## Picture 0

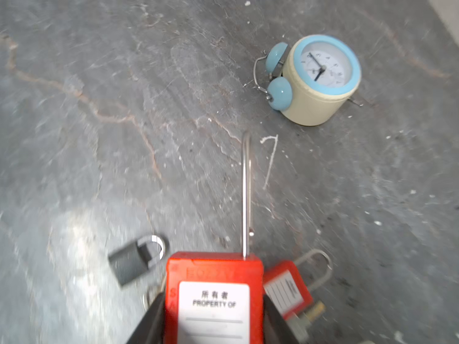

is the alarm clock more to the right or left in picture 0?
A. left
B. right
B. right
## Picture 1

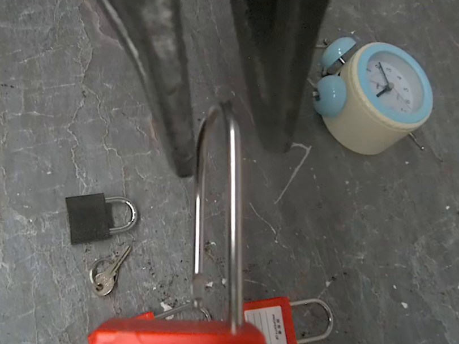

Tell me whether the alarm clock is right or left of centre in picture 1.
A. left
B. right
B. right
